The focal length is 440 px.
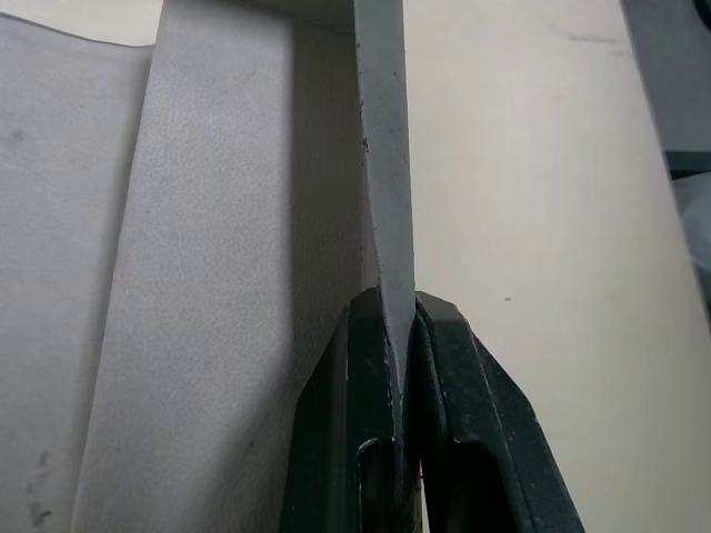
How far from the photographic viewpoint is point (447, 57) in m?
0.15

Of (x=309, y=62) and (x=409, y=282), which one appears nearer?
(x=409, y=282)

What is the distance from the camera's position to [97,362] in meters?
0.10

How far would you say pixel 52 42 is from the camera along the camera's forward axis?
13.1 centimetres

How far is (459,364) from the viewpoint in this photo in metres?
0.07

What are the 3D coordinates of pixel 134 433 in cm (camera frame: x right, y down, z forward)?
(-4.2, 3.1, 8.3)

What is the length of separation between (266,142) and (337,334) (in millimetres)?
66

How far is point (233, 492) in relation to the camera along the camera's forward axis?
80 millimetres

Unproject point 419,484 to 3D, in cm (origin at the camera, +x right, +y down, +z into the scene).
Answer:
(1.0, 3.4, 6.8)

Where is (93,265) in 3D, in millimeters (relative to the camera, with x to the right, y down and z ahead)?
(-62, -1, 104)

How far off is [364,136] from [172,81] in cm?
6.0

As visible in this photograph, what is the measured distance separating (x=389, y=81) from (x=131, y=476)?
3.65 inches

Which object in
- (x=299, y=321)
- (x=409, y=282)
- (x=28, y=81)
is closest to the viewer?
(x=409, y=282)

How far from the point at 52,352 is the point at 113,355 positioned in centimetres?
1.7

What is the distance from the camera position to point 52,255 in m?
0.10

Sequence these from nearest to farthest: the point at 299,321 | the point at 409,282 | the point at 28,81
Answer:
the point at 409,282 < the point at 299,321 < the point at 28,81

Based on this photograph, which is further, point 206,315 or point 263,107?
point 263,107

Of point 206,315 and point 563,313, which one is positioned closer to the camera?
point 206,315

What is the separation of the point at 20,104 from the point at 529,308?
15.4cm

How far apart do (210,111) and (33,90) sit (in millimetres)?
58

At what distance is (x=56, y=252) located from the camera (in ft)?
0.34

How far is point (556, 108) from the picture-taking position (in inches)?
5.69

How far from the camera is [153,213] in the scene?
97mm
